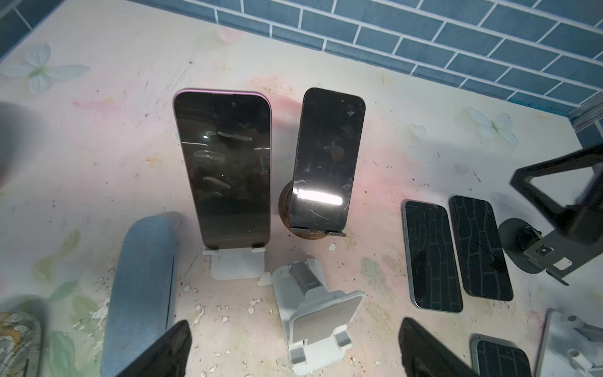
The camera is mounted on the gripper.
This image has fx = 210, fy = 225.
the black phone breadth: 2.8 inches
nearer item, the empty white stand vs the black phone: the empty white stand
